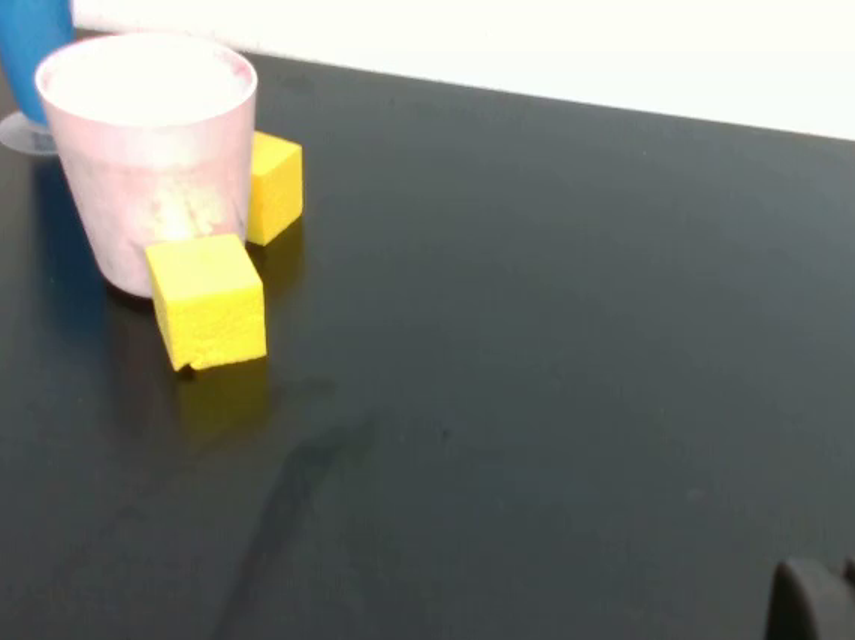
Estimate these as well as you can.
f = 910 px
[INFO] the pale pink cup width across: 2.8 in
[INFO] camera range to the pale pink cup: 13.0 in
